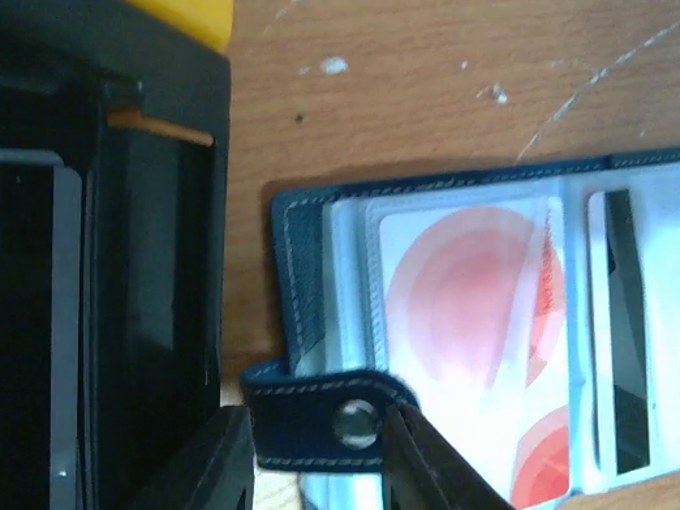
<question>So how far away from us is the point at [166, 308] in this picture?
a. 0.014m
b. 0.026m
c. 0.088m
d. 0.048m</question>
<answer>c</answer>
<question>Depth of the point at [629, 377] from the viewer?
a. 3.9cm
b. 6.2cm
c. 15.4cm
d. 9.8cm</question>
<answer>c</answer>
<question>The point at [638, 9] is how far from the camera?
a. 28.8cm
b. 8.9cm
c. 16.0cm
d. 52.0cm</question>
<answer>c</answer>
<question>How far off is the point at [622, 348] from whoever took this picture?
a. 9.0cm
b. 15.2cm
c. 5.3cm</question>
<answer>b</answer>
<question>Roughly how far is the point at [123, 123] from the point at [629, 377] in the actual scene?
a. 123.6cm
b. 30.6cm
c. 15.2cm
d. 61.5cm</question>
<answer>c</answer>
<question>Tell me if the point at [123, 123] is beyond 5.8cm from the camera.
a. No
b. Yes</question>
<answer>b</answer>
